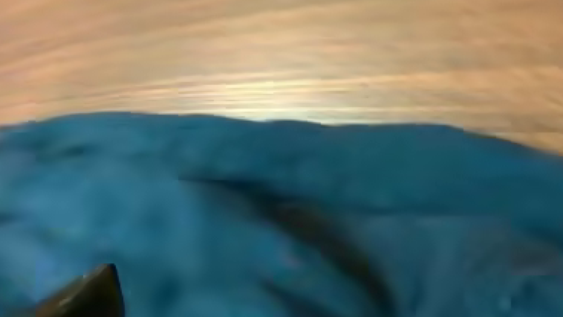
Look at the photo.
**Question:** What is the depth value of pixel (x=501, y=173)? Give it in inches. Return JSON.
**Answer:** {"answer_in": 7.4}

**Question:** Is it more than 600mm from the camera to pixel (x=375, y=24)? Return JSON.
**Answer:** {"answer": false}

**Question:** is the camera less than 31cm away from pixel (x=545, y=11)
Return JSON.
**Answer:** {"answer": true}

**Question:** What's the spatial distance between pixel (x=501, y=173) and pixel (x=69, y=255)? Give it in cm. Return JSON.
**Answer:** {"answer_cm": 26.5}

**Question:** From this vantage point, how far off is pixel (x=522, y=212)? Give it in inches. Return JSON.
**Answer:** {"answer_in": 7.1}

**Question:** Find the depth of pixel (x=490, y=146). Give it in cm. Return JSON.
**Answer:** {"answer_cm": 19.2}

